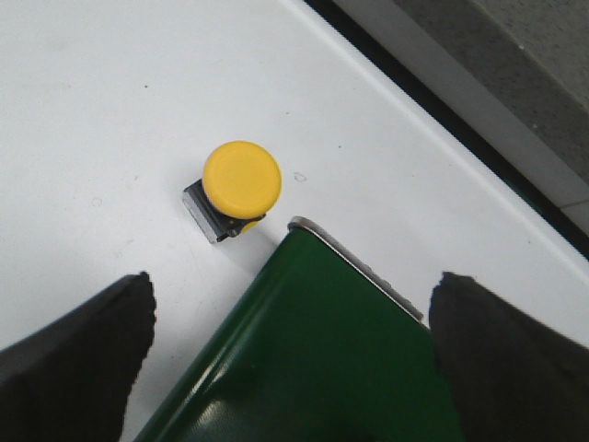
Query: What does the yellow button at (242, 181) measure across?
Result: 37 mm
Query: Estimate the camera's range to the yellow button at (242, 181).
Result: 211 mm
